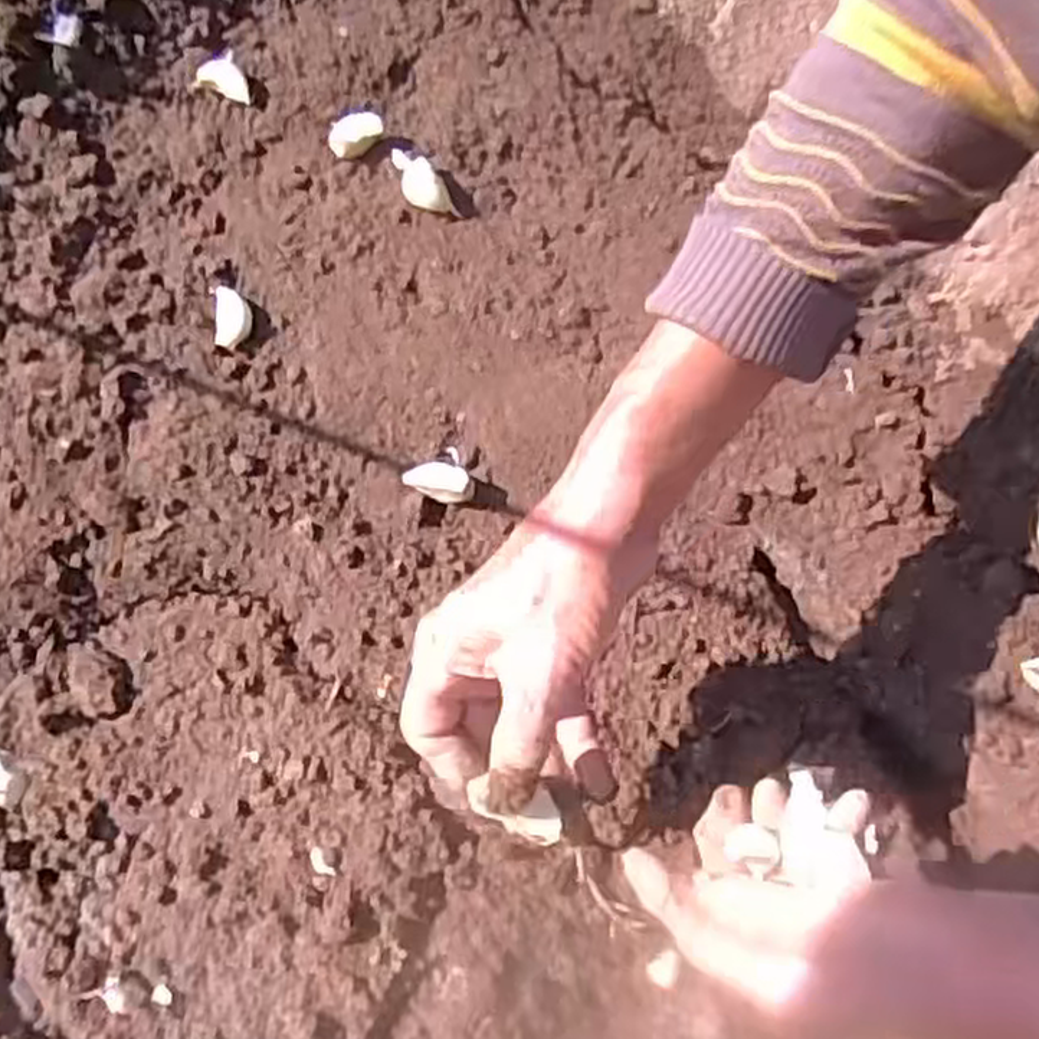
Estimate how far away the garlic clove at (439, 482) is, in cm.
55.2
